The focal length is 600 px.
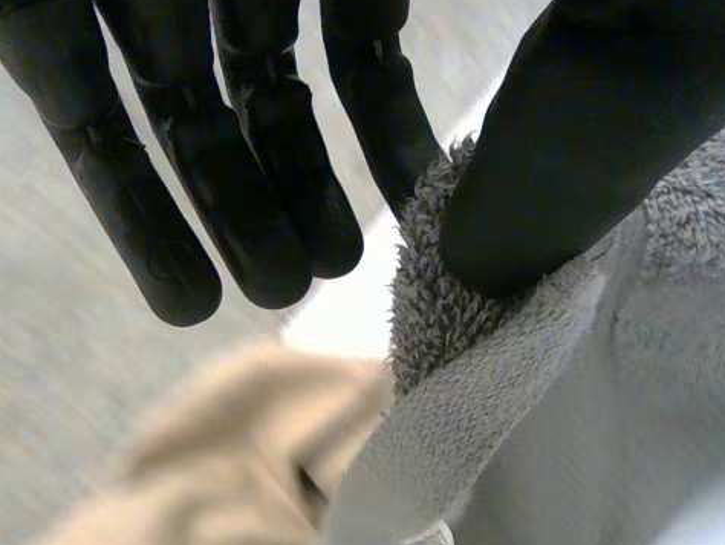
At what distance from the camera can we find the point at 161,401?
2.246 ft

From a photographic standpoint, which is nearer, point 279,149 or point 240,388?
point 279,149

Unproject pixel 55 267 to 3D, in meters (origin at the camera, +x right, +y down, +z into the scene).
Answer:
(-0.331, -0.006, 0.635)

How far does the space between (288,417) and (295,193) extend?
22.4cm

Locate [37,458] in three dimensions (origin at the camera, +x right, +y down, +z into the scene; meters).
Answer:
(-0.355, 0.203, 0.628)

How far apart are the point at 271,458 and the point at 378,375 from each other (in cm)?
8.7

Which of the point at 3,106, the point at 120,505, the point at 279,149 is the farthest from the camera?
the point at 3,106

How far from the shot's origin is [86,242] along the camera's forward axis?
648 mm

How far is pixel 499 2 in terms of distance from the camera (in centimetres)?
82.1

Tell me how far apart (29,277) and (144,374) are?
16.0 cm

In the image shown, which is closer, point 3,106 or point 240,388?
point 240,388

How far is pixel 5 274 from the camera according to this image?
61.3 centimetres

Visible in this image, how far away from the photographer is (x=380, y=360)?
313mm

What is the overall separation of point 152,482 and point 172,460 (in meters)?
0.018

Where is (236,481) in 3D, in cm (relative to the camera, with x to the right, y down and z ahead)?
(-7.6, 12.5, 35.0)

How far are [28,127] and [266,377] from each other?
45.8cm

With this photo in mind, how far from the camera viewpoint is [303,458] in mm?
315

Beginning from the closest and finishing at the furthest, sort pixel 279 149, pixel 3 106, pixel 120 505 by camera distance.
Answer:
pixel 279 149 < pixel 120 505 < pixel 3 106

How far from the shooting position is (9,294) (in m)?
0.616

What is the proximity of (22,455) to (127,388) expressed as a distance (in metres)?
0.128

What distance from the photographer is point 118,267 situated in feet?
2.175

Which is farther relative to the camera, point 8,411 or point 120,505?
point 8,411

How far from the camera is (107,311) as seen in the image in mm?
659
